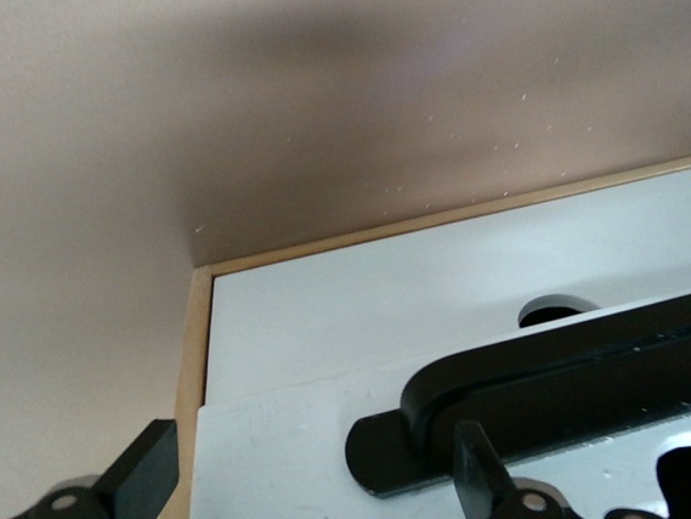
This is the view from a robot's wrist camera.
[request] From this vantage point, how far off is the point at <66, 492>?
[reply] 10.6 centimeters.
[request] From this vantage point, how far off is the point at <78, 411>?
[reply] 32.6 centimeters.
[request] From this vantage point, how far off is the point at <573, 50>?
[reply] 25.4 centimeters.
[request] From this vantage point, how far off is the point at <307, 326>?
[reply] 24.6 centimeters.
